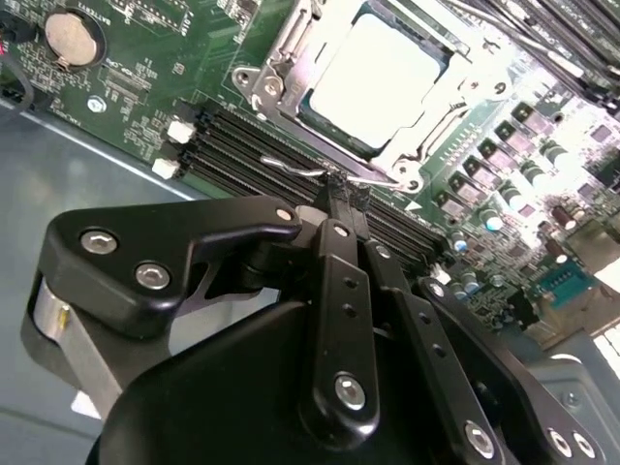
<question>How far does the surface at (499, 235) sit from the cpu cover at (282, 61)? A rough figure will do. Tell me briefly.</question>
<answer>About 6 in, straight-line.</answer>
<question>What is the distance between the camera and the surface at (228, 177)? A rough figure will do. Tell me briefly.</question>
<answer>Roughly 8 in.</answer>
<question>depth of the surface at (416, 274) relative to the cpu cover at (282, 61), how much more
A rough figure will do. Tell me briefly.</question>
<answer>The surface at (416, 274) is 2 in farther back.</answer>
